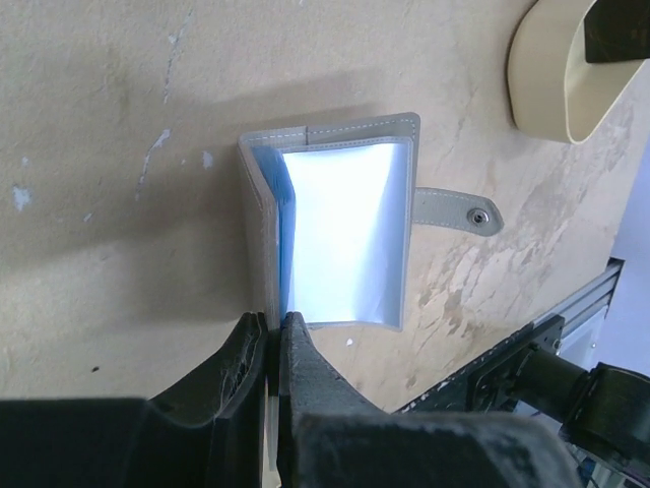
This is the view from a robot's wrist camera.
What distance is the spot at pixel (x=592, y=448) from the camera at?
1: 93.2 cm
2: 27.0 cm
3: 61.7 cm
4: 40.9 cm
Answer: 4
The spot at pixel (x=555, y=252) and the spot at pixel (x=127, y=296): which of them is farther from the lens?
1: the spot at pixel (x=127, y=296)
2: the spot at pixel (x=555, y=252)
Answer: 2
How long would a straight line from the spot at pixel (x=270, y=169) to the spot at pixel (x=555, y=252) be?
1: 16.8 cm
2: 43.8 cm
3: 27.1 cm
Answer: 2
Let me know the depth of the spot at pixel (x=116, y=239).
1: 8.4 cm
2: 16.8 cm
Answer: 2
Of the spot at pixel (x=270, y=169) and the spot at pixel (x=383, y=293), which is a longer way from the camera?
1: the spot at pixel (x=270, y=169)
2: the spot at pixel (x=383, y=293)
Answer: 2
How far is the spot at pixel (x=127, y=296) away from the spot at pixel (x=116, y=239)?
1: 2.6 cm
2: 1.4 cm
3: 4.8 cm
4: 9.0 cm
Answer: 1
